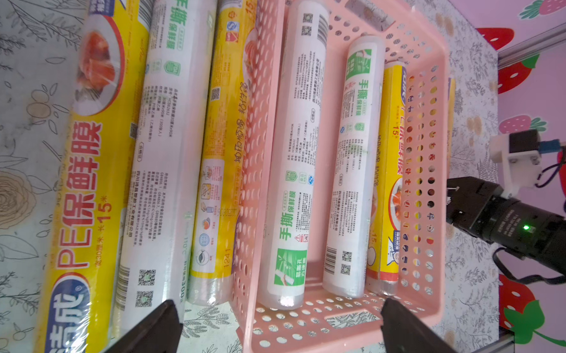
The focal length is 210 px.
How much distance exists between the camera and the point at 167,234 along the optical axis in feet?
0.509

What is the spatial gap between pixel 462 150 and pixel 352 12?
385 mm

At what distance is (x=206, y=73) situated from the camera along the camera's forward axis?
0.188 metres

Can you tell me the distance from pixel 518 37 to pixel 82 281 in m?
0.960

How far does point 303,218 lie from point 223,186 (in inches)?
3.28

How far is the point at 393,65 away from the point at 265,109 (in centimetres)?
24.6

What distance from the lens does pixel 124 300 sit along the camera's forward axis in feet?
0.476

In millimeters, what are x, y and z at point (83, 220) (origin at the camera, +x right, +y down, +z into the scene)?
(-130, 27, 140)

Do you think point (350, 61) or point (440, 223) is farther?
point (350, 61)

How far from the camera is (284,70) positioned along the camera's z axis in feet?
0.752

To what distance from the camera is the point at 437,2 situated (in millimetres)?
451

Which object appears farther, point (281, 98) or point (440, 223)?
point (440, 223)

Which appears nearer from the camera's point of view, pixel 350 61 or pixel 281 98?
pixel 281 98

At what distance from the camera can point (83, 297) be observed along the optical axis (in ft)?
0.448

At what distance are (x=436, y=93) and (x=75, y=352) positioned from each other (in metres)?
0.431

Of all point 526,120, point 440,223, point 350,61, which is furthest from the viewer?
point 526,120

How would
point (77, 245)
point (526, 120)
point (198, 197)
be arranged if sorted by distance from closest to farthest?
1. point (77, 245)
2. point (198, 197)
3. point (526, 120)

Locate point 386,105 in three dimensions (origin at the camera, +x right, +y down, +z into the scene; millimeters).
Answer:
(148, -94, 307)

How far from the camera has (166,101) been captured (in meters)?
0.162

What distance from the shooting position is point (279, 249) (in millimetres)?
202

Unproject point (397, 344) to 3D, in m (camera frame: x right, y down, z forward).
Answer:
(0.045, 0.061, 0.080)

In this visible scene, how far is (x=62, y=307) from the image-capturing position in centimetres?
13.2

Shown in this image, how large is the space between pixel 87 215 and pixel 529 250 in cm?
43.9
